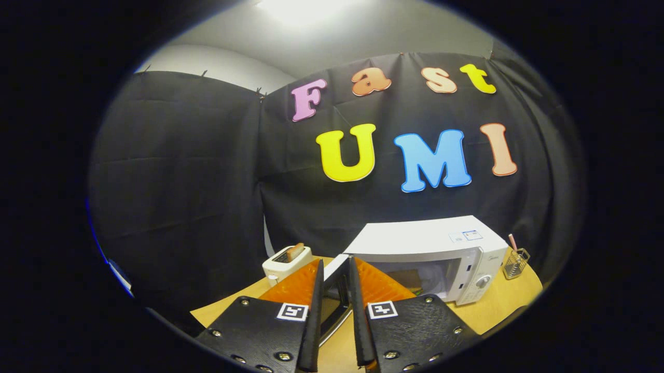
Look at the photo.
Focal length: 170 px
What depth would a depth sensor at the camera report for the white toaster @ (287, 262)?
19.7in.
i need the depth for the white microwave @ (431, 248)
12.3in.
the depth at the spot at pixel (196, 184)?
25.6in.
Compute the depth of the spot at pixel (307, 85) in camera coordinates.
36.3in.
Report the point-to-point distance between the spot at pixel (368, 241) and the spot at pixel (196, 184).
33.4in.
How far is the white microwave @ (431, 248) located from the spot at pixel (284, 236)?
35.5in.
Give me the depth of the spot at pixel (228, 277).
28.0in.
